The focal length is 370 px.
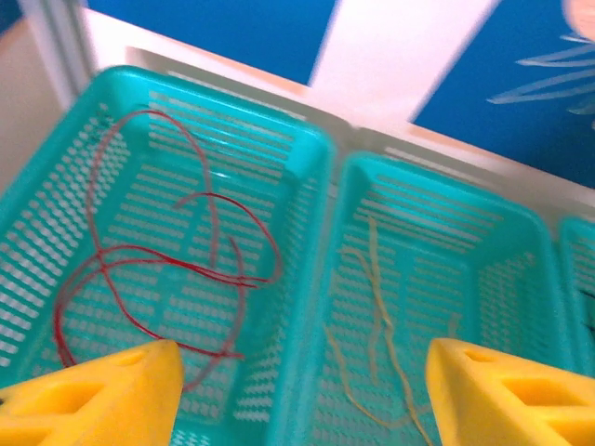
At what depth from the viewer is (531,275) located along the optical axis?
413 mm

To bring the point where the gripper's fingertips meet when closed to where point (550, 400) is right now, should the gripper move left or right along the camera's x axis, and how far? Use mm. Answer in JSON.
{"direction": "right", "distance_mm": 47}

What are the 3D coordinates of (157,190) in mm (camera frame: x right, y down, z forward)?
(-169, -39, 438)

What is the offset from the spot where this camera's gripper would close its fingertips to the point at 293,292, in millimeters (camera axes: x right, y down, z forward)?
(-6, 27, 230)

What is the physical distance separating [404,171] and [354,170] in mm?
59

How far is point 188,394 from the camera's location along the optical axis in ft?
1.13

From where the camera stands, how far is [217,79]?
0.43 m

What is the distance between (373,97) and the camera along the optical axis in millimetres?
407

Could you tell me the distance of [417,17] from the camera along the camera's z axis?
12.90 inches

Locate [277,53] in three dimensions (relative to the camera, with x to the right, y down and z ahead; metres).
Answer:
(-0.022, -0.179, 0.386)

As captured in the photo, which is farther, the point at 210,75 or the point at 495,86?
the point at 210,75

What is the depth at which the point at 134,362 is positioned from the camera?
7.8 centimetres

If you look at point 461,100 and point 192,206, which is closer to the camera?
point 461,100

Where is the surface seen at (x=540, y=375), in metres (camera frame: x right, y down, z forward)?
(0.047, 0.030, 0.070)

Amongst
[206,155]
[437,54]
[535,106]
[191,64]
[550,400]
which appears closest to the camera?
[550,400]

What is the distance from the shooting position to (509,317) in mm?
417

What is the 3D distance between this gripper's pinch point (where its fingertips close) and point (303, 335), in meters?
0.21

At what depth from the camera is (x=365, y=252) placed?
46.7cm

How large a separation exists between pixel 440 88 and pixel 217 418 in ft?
1.30

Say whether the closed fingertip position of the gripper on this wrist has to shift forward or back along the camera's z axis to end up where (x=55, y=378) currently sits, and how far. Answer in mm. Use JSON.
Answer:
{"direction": "back", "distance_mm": 23}

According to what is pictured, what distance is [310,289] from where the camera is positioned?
1.036 ft

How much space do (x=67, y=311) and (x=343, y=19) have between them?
38.6 centimetres

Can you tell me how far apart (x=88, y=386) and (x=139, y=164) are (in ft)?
1.37

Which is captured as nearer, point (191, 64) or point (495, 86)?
point (495, 86)

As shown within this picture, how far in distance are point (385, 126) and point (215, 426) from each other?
1.206 ft

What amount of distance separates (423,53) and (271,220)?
0.25 m

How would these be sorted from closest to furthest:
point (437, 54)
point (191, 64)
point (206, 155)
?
1. point (437, 54)
2. point (191, 64)
3. point (206, 155)
